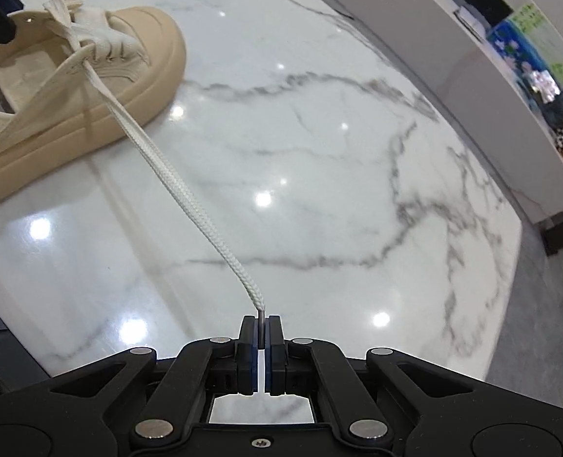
What depth does the camera see pixel (x=511, y=78) at?
A. 116.6 centimetres B. 228.1 centimetres

A

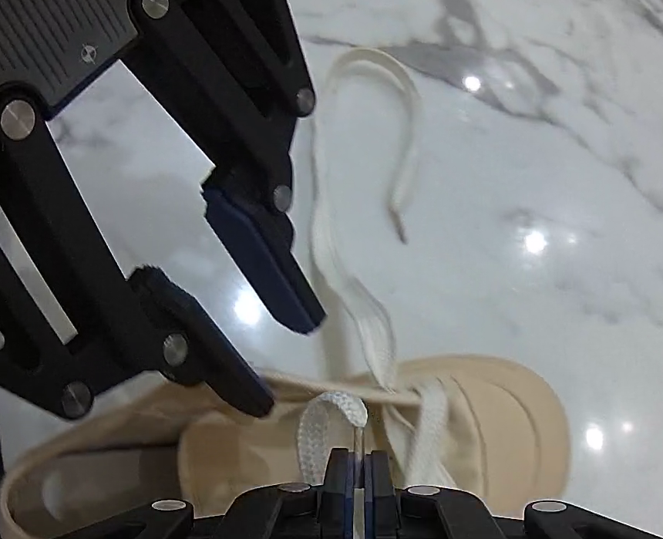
What depth does the camera see pixel (x=95, y=199) at?
A. 20.5 centimetres B. 29.8 centimetres C. 63.0 centimetres D. 43.3 centimetres

B

